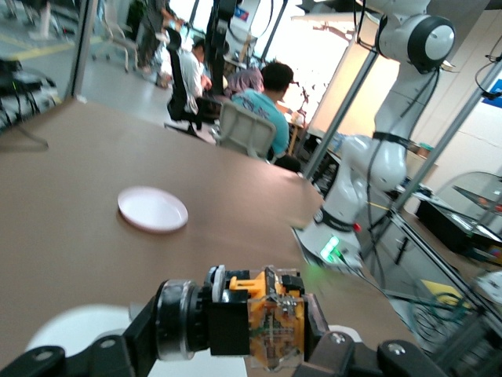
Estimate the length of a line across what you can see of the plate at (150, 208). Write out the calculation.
Physical span ~ 19.0 cm
Opposite edges: (117, 201), (187, 218)
Span in pixels = sqrt((187 - 117)**2 + (218 - 201)**2) = 72 px
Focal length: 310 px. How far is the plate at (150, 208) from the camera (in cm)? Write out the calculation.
Distance from the camera = focal length * physical span / span in pixels = 310 * 19.0 / 72 = 81.8 cm
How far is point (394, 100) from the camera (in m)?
0.796
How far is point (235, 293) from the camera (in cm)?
13.3
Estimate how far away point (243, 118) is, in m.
2.219
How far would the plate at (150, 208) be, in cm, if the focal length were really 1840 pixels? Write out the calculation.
Distance from the camera = focal length * physical span / span in pixels = 1840 * 19.0 / 72 = 485.6 cm
